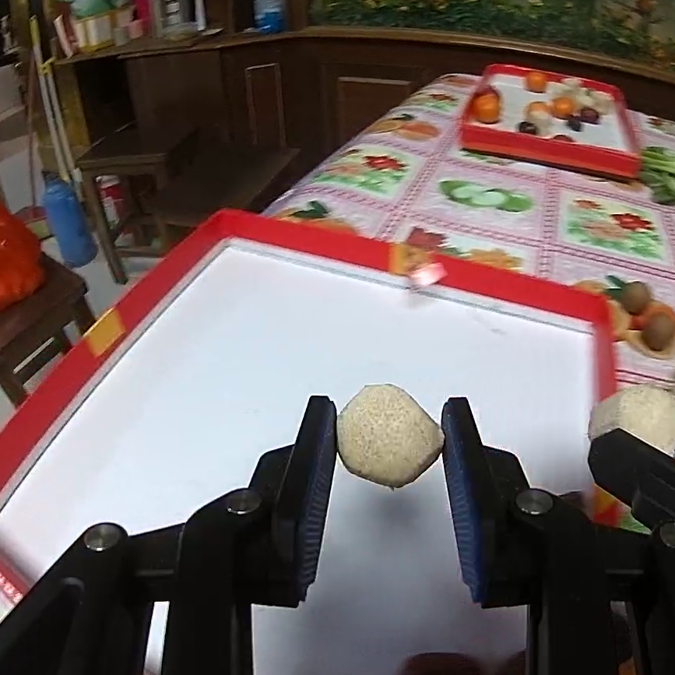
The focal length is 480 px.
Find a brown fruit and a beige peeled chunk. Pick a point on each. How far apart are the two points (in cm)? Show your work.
Brown fruit: at (430, 674), depth ≈ 12.6 cm
Beige peeled chunk: at (387, 439), depth ≈ 11.3 cm
Offset across the image ≈ 9.8 cm
Depth offset = 12.6 - 11.3 = 1.3 cm
Straight-line distance = √(offset across the image² + depth offset²) = √(9.8² + 1.3²) = 9.9 cm
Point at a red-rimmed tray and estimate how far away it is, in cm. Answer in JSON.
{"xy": [599, 154], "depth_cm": 45.2}
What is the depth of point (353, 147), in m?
0.494
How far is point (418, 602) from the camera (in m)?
0.153
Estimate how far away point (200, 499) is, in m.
0.183
